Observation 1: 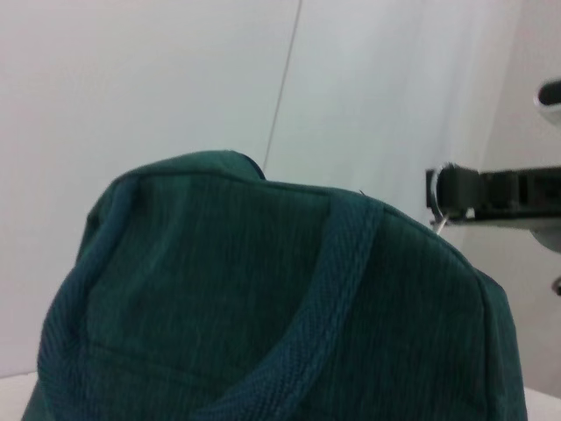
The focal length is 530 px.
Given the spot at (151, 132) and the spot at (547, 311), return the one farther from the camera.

the spot at (547, 311)

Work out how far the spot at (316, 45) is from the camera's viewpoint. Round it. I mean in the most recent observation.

approx. 68 cm

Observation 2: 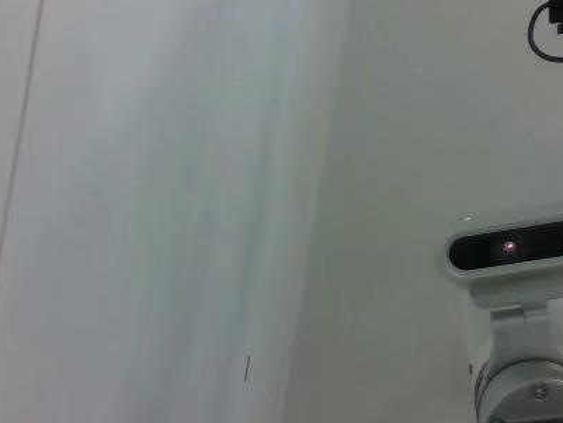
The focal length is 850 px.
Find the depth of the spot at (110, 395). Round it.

approx. 86 cm

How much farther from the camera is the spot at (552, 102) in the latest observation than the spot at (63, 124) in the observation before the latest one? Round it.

124 cm

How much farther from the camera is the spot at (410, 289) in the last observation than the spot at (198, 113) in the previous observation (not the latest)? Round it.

115 cm

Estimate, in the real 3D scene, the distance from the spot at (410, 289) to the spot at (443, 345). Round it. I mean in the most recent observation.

approx. 12 cm

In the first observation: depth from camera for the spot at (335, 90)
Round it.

approx. 74 cm

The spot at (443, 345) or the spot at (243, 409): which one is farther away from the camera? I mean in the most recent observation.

the spot at (443, 345)

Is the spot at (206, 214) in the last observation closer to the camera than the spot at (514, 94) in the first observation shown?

yes

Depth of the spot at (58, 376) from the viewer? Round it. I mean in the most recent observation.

approx. 75 cm

